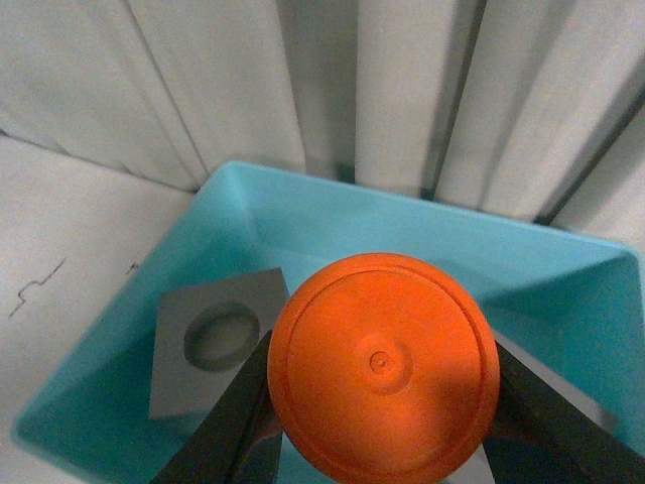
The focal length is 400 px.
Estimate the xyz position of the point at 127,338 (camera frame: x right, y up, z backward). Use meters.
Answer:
(-0.137, -0.064, -0.280)

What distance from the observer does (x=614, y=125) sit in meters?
0.220

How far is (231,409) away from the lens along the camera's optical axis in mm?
70

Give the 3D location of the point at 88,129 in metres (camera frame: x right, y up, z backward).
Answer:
(-0.262, 0.131, -0.444)

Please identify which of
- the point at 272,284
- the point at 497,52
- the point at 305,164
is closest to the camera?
the point at 497,52

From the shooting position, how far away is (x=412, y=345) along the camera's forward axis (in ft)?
0.259

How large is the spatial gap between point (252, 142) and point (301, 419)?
0.991 feet

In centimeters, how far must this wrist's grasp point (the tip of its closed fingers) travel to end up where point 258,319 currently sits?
18.3

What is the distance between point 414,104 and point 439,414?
0.712 feet

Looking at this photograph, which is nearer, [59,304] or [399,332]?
[399,332]

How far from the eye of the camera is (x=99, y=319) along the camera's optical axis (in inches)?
10.14

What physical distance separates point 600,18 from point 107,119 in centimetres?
41.8

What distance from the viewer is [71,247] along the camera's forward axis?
43.6 centimetres

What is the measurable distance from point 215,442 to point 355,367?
0.029 m

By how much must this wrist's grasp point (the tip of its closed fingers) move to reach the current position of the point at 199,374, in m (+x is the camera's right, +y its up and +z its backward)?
(-0.086, -0.058, -0.151)

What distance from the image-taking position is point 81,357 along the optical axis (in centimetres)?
24.8

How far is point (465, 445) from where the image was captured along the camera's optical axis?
73 millimetres

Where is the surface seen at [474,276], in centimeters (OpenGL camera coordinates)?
(12.6, -2.5, -33.5)

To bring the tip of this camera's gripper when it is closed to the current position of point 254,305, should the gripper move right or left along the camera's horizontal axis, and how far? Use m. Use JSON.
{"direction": "left", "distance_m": 0.056}

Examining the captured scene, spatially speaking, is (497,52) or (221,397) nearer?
(221,397)

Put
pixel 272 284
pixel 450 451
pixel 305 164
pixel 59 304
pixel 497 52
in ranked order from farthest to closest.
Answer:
pixel 59 304 → pixel 305 164 → pixel 272 284 → pixel 497 52 → pixel 450 451

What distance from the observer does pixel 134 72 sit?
0.334 metres

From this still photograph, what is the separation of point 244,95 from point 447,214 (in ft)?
0.585

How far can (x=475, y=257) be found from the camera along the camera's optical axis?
0.319 metres

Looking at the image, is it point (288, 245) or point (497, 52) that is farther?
point (288, 245)

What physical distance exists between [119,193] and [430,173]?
37.3 cm

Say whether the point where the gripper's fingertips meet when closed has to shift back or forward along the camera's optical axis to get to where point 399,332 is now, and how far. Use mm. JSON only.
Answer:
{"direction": "back", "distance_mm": 21}
